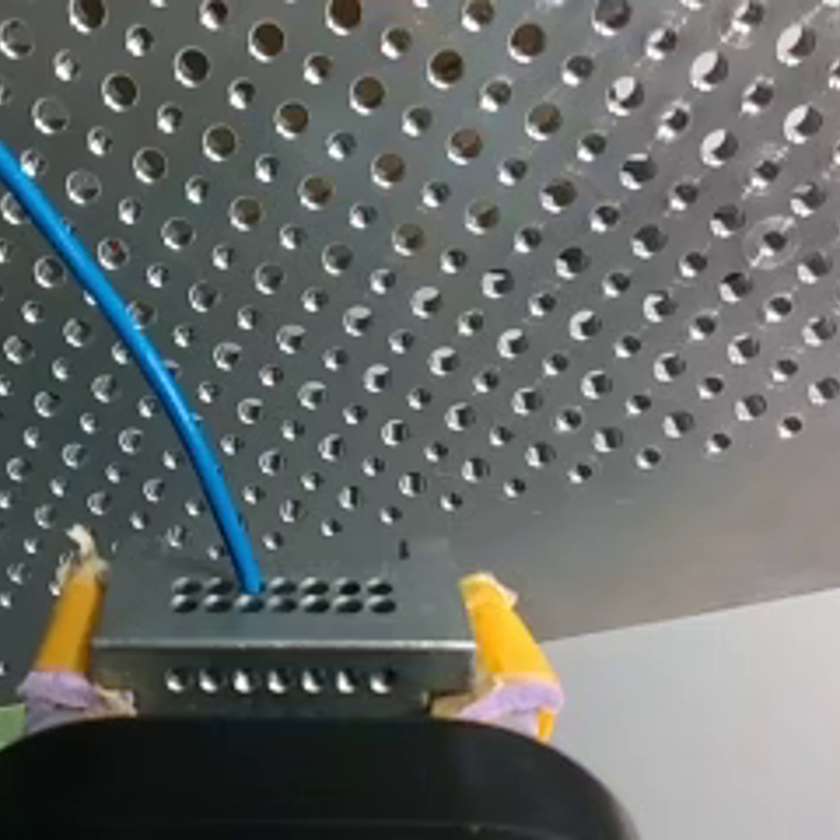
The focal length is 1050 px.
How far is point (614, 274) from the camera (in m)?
0.29
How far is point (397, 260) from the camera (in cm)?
29.1
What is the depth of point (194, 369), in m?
0.32
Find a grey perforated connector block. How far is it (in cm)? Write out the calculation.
Location: (330, 645)
Edges: (103, 626), (470, 647)
Apparent size = sqrt((470 - 103)**2 + (647 - 626)**2) = 368 px
Physical size ~ 3.9 cm
Distance = focal length * physical size / apparent size = 1050 * 3.9 / 368 = 11.1 cm
